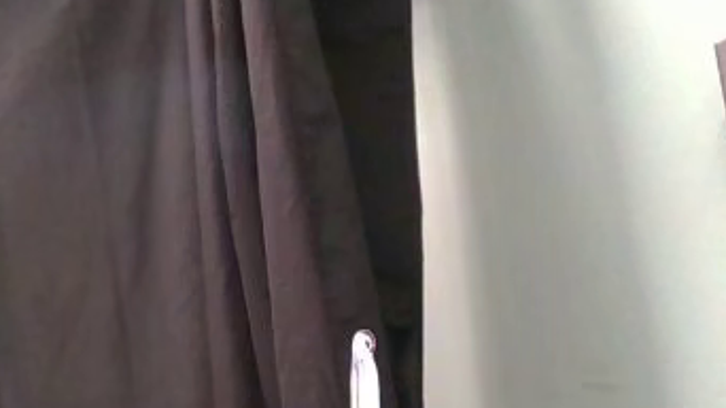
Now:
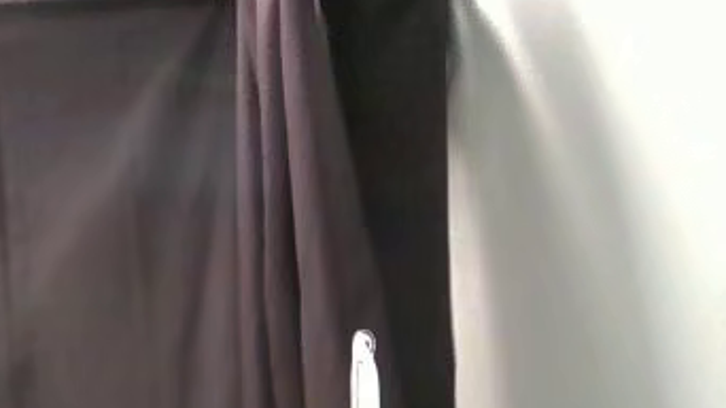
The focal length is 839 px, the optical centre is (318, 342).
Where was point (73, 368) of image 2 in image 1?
[24, 224]
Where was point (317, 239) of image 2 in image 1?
[270, 68]
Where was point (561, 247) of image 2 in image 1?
[531, 75]
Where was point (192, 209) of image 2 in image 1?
[140, 49]
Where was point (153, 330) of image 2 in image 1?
[107, 181]
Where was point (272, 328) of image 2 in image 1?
[228, 169]
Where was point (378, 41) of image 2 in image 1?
out of view
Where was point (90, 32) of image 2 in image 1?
out of view
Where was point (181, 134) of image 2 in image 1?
out of view
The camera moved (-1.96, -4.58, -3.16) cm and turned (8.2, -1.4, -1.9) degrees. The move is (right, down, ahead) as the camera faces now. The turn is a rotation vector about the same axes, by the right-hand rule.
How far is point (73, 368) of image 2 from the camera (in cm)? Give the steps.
In image 1: (24, 224)
Lens distortion: small
Corrected for the turn = (24, 224) rotated by (-8.2, 1.4, 1.9) degrees = (52, 336)
Shift in y = 336 − 368 = -32 px
Pixels from centre = 336 − 342 = -6 px
Depth = (focal length × move down − pixels from centre × move ahead) / shift = (839 × (-4.58) − (-6) × (-3.16)) / (-32) = (-3842.62 − 18.96) / (-32) = -3861.58 / (-32) = 120.7 cm
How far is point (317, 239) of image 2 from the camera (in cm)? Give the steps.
In image 1: (270, 68)
Lens distortion: small
Corrected for the turn = (270, 68) rotated by (-8.2, 1.4, 1.9) degrees = (299, 195)
Shift in y = 195 − 239 = -44 px
Pixels from centre = 195 − 342 = -147 px
Depth = (focal length × move down − pixels from centre × move ahead) / shift = (839 × (-4.58) − (-147) × (-3.16)) / (-44) = (-3842.62 − 464.52) / (-44) = -4307.14 / (-44) = 97.9 cm
